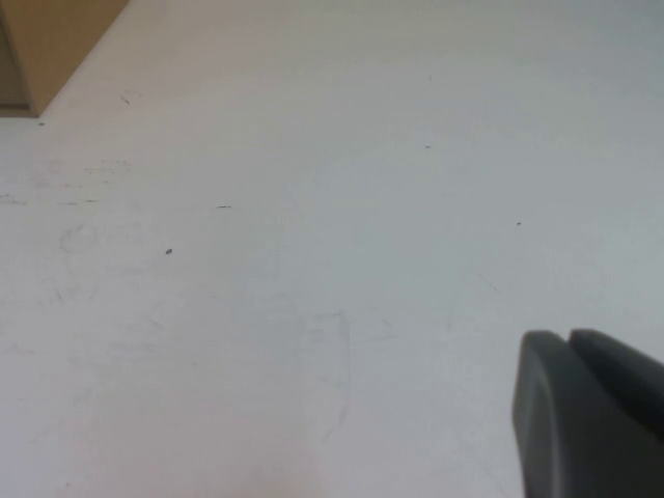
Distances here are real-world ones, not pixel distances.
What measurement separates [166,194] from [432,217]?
162 mm

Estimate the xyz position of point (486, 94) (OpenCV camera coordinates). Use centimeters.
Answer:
(12.3, -12.3, 47.9)

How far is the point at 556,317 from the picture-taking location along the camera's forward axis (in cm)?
30.7

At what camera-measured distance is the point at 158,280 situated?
12.96 inches

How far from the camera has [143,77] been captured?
1.659ft

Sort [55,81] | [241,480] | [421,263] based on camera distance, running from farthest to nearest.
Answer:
[55,81] > [421,263] > [241,480]

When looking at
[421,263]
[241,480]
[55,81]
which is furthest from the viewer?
[55,81]

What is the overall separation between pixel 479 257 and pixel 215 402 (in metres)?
0.161

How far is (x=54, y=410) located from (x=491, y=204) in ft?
0.847

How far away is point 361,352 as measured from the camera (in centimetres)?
29.2

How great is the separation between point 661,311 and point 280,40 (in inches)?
15.30

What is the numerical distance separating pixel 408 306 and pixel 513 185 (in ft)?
0.419

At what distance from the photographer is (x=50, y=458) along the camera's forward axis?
0.831 feet

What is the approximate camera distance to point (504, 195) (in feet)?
1.255

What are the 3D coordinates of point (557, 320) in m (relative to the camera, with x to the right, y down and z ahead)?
(0.113, 0.031, 0.306)

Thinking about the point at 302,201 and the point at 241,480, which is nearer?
the point at 241,480

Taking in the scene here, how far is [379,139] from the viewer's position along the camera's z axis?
17.05 inches

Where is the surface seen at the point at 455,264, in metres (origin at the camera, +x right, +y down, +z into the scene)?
(0.071, 0.004, 0.337)

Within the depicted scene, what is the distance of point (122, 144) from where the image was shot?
431 mm

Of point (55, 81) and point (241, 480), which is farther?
point (55, 81)

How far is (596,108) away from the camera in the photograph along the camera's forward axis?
0.460 m

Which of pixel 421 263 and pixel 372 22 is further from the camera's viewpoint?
pixel 372 22

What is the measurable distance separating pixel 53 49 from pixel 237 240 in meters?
0.248
